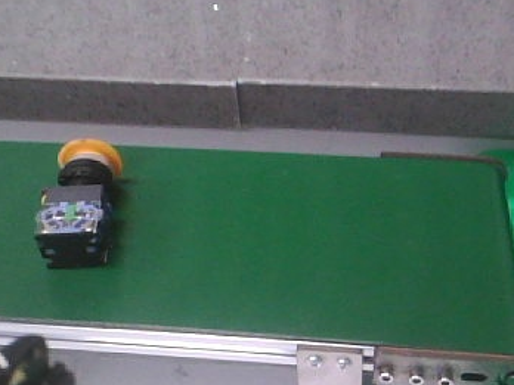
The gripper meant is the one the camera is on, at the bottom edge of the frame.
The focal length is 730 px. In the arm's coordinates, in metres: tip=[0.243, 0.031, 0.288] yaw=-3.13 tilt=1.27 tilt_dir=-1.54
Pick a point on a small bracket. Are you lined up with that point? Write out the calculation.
Small bracket: pixel (327, 372)
Going straight down, the gripper lands: below the image
Error right in the image: about 0.006 m
Error up in the image: about 0.163 m
Image right, in the arm's axes = (cos(yaw), sin(yaw)) = (cos(-3.13), sin(-3.13)) = (-1.000, -0.012)
Image up, in the arm's axes = (-sin(yaw), cos(yaw)) = (0.012, -1.000)
Move = error right * image right + error up * image up = 0.006 * (-1.000, -0.012) + 0.163 * (0.012, -1.000) = (-0.004, -0.163) m
Goal = tip + move = (0.243, 0.031) + (-0.004, -0.163) = (0.239, -0.132) m
Length of the move = sqrt((-0.004)^2 + (-0.163)^2) = 0.163 m
Lined up (within 0.02 m)? 0.163 >= 0.02, so no
